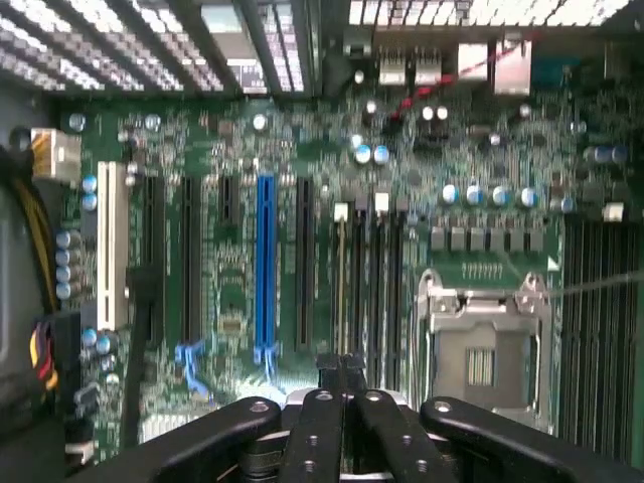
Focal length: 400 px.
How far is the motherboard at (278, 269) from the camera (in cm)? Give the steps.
Physical size: about 27.3 cm
Edges: (60, 282), (561, 254)
Size in pixels = sqrt((561 - 60)^2 + (282 - 254)^2) = 502 px
Distance from the camera = focal length * physical size / size in pixels = 400 * 27.3 / 502 = 21.8 cm
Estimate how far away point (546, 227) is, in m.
0.214
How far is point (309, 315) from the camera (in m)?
0.214
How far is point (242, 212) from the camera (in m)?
0.216
